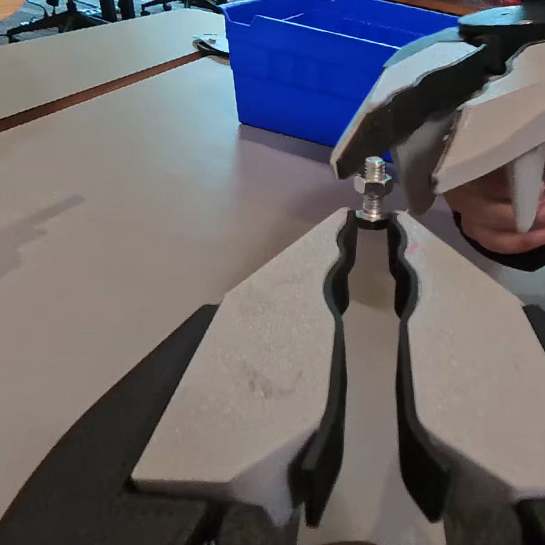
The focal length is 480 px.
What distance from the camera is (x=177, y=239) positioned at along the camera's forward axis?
0.33m

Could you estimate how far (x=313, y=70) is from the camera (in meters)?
0.41

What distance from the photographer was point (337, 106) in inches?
16.43

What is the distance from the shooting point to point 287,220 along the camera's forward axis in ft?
1.14

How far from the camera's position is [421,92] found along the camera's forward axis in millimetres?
160

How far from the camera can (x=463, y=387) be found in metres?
0.07

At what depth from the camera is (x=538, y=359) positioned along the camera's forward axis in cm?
7.5

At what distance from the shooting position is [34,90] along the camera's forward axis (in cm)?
51.4

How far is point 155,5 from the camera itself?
4032mm
